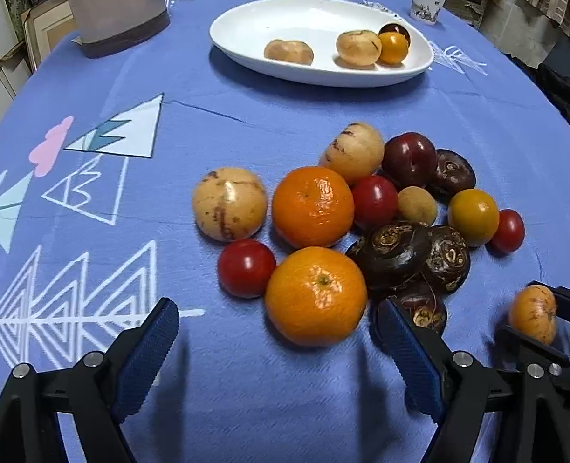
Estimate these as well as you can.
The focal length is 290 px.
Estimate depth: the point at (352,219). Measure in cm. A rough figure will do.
roughly 15 cm
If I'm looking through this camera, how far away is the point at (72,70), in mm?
roughly 297 mm
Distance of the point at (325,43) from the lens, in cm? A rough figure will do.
roughly 29 cm
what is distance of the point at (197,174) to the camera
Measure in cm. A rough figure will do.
roughly 20 cm
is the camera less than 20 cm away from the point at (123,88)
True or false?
false
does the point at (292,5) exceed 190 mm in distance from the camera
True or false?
true
